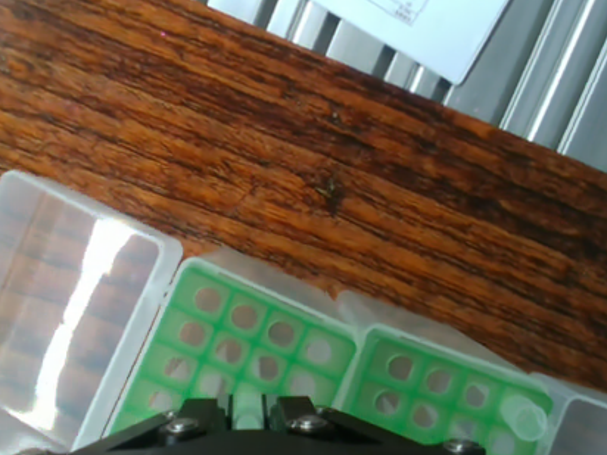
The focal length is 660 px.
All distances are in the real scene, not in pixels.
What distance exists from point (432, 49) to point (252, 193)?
0.142 meters

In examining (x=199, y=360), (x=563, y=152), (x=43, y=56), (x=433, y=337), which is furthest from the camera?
(x=563, y=152)

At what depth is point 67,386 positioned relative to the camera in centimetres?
41.1

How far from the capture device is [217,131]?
0.411m

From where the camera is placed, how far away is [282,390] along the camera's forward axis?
0.291m

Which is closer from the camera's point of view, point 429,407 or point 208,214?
point 429,407

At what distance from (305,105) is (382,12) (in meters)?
0.073

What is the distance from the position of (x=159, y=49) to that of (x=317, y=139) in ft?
0.367

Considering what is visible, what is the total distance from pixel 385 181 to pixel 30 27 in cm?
23.9

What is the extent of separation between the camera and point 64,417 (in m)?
0.410

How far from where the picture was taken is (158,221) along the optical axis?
413mm

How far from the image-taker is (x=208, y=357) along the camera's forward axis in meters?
0.288

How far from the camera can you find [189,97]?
40.8cm

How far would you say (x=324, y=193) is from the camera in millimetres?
419

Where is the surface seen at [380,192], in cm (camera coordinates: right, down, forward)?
(4.8, -2.2, 42.1)

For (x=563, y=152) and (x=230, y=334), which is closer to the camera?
(x=230, y=334)

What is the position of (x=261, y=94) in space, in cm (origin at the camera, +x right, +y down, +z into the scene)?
(-2.6, -8.2, 41.1)

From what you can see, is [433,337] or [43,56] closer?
[433,337]

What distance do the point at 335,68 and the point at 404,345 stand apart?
19.3 cm

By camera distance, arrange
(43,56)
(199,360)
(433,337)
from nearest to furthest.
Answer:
(199,360)
(433,337)
(43,56)

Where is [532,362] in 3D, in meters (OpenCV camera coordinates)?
(0.145, 0.086, 0.435)

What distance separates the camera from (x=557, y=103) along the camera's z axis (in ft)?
1.400

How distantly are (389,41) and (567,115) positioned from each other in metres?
0.121
